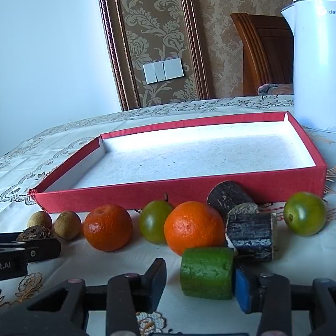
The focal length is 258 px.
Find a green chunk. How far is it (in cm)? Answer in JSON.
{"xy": [206, 273], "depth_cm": 14.0}
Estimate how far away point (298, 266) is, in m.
0.160
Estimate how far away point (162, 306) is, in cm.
15.4
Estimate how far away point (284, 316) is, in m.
0.065
